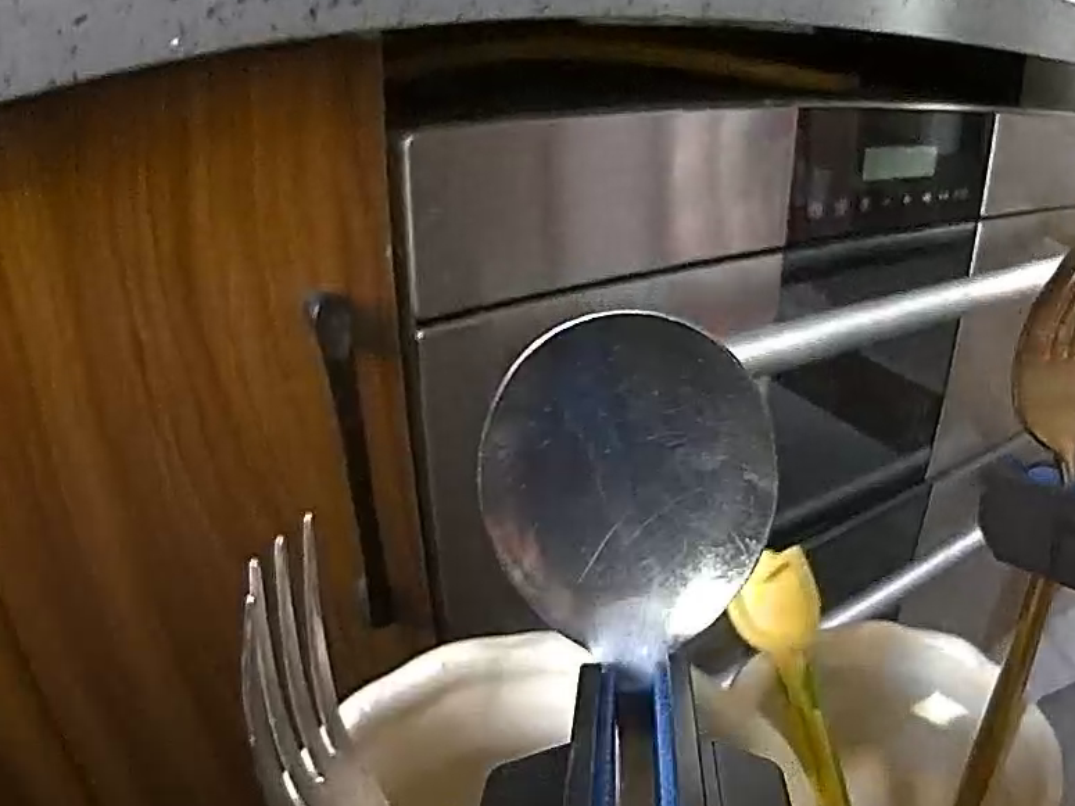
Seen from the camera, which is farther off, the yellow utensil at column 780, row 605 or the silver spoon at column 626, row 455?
The yellow utensil
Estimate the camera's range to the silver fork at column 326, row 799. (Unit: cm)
12.1 cm
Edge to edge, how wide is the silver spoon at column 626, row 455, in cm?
4.3 cm
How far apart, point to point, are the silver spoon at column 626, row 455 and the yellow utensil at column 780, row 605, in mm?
89 mm
